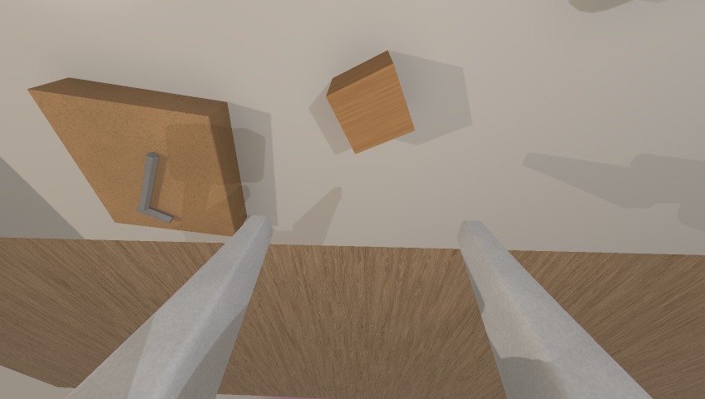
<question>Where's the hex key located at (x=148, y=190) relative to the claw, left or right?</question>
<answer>left</answer>
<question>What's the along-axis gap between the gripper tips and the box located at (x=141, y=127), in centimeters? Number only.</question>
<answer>11.5</answer>
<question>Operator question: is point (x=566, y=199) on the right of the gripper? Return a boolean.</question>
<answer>True</answer>
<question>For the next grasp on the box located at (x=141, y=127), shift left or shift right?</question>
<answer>left</answer>
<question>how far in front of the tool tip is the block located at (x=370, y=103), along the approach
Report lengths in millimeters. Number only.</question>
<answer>105</answer>
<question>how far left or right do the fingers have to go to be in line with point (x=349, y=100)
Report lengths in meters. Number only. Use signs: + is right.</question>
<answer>-0.012</answer>
